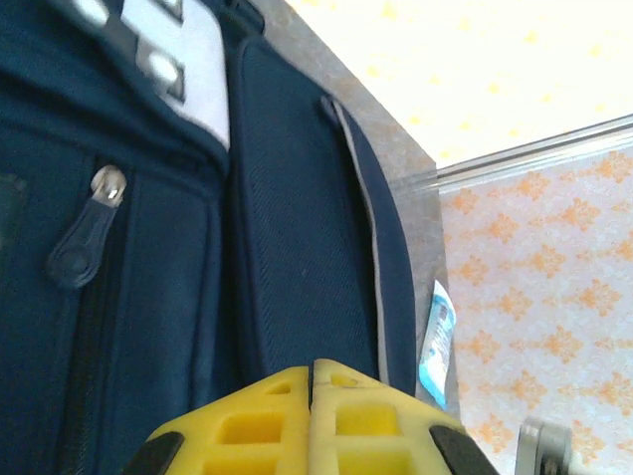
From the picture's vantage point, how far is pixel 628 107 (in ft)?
2.04

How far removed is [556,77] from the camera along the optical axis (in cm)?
55.6

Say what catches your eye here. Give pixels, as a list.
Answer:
- navy fabric [297,227]

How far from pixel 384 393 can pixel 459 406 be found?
678 millimetres

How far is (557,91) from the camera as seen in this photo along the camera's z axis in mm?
583

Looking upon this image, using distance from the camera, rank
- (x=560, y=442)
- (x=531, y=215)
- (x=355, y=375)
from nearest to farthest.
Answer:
1. (x=355, y=375)
2. (x=560, y=442)
3. (x=531, y=215)

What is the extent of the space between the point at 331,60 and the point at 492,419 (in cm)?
63.9

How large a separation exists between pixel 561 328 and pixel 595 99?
36.8 cm

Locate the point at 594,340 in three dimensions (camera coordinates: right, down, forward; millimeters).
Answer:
(446, 164, 626)

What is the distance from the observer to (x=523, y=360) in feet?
2.21

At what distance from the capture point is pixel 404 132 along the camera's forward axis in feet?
2.17

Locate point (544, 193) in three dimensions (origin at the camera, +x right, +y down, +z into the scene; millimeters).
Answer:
(416, -80, 713)

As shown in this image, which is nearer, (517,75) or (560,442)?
(560,442)

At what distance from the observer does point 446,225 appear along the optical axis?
2.622ft

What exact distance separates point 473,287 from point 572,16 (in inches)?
17.86

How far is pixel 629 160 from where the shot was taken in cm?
65.3

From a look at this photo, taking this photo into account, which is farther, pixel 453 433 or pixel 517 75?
pixel 517 75

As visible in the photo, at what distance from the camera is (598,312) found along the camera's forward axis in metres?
0.63
